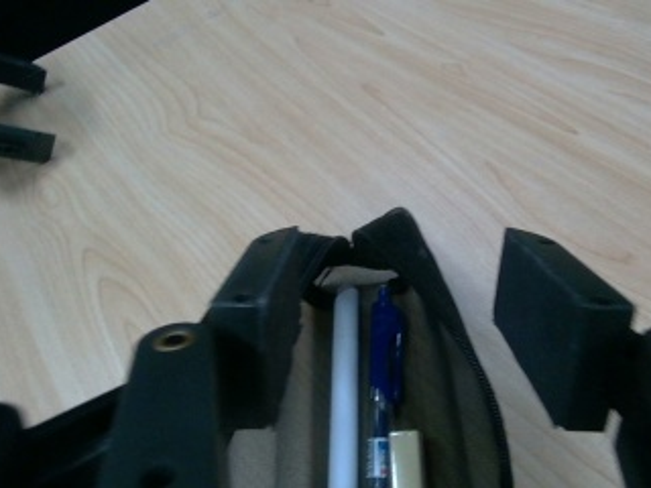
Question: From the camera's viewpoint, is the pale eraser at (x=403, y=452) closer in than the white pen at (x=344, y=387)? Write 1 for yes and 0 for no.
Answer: 1

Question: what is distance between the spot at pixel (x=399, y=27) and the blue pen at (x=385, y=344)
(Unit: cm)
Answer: 27.6 centimeters

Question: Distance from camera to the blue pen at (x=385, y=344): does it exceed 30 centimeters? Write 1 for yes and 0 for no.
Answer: 0

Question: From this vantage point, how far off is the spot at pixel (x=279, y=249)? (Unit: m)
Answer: 0.094 meters

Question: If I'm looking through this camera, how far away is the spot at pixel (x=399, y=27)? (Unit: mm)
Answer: 363 millimeters

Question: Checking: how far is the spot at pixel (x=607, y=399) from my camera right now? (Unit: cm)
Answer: 7.3 centimeters

